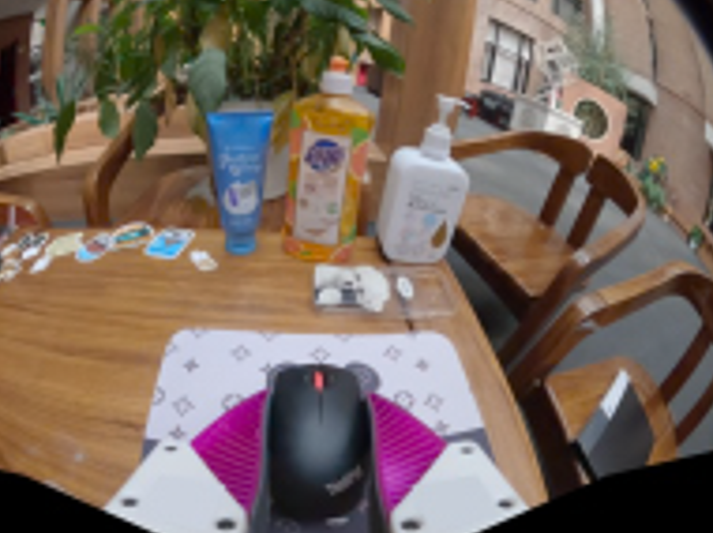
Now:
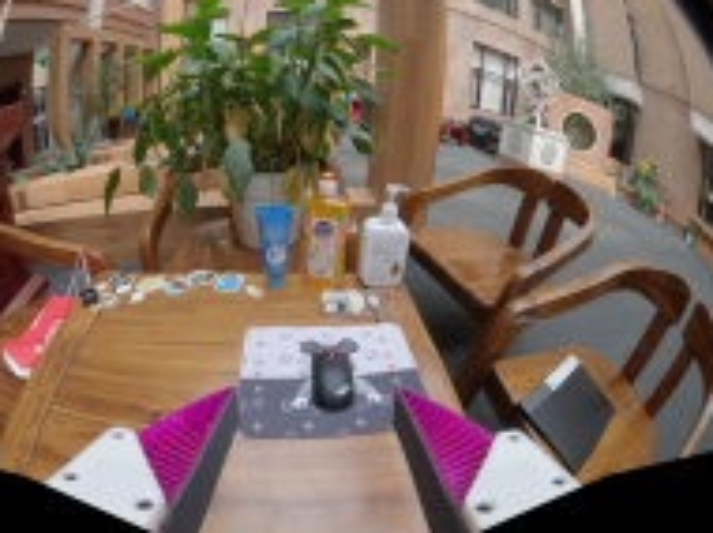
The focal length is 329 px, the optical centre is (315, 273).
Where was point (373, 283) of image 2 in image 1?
[402, 257]
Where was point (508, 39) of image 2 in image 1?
[525, 19]
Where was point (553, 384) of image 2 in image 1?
[609, 410]
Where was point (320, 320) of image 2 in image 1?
[310, 321]
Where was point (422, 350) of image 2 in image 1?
[489, 386]
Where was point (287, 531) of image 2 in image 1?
out of view
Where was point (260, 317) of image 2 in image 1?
[204, 307]
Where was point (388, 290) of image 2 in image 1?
[425, 271]
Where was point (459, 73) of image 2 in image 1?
[473, 45]
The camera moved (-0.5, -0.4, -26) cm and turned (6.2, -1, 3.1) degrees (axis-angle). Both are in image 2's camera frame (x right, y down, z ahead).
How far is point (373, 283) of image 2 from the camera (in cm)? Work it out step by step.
Same point in image 1: (402, 257)
Lens distortion: small
With the camera's turn undone = (402, 257) rotated by (-6.2, 1, -3.1) degrees = (408, 288)
Disparity in x = 408 − 373 = 35 px
Pixels from centre = 408 − 315 = 93 px
Depth = (focal length × move right − pixels from centre × move ahead) ÷ disparity = (329 × (-0.5) − 93 × (-26)) ÷ 35 = (-164.5 − (-2418)) ÷ 35 = 2253.5 ÷ 35 = 64.4 cm
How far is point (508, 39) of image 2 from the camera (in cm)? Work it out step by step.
Same point in image 1: (525, 19)
Lens distortion: too large to triangulate
Estimated depth ≈ 508.3 cm
